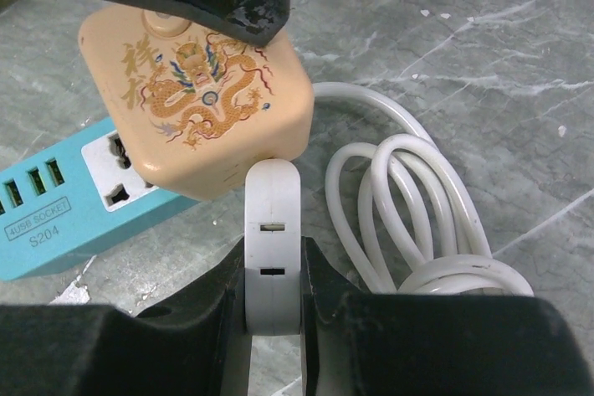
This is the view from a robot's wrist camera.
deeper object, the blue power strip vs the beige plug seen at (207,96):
the blue power strip
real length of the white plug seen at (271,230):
5.3 centimetres
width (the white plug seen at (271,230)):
1.6 centimetres
